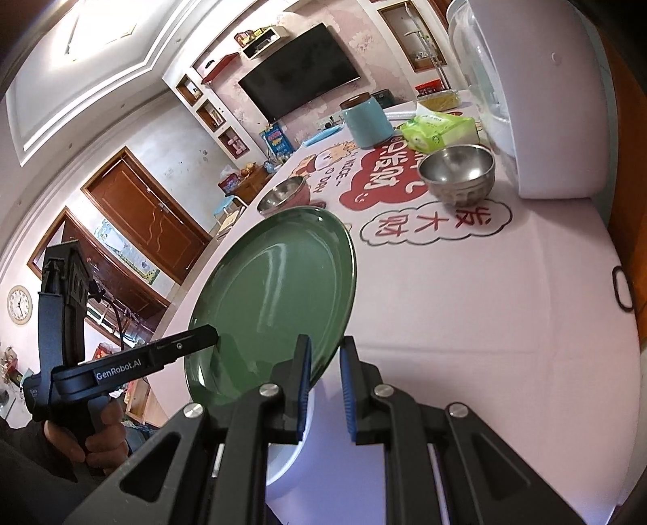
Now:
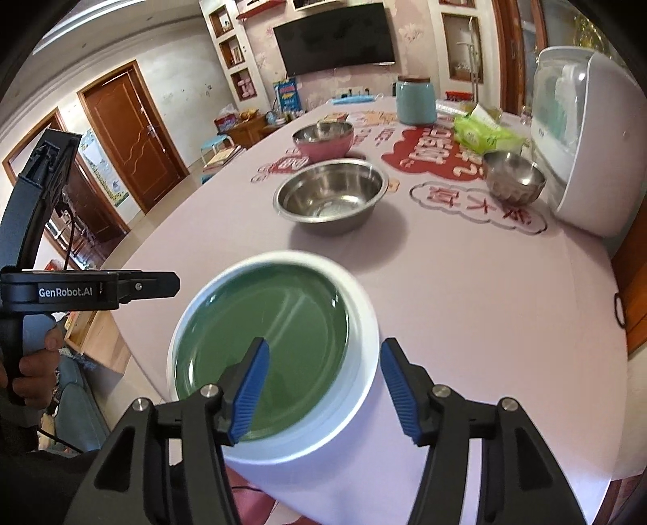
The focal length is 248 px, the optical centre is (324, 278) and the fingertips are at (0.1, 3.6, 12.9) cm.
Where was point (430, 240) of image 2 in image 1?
[374, 283]
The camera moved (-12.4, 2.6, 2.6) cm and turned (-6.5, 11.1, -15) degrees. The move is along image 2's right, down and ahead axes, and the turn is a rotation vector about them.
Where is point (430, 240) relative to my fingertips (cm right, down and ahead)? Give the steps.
Same point in image 1: (374, 283)
Lens distortion: too large to triangulate
Depth ≈ 27.7 cm
Right of the camera ≈ 12.7 cm
Down from the camera ≈ -4.6 cm
Offset = (right, down, depth) − fingertips = (12.7, -4.6, 27.7) − (0.1, 3.6, 12.9) = (12.6, -8.2, 14.8) cm
Between the fingers? no
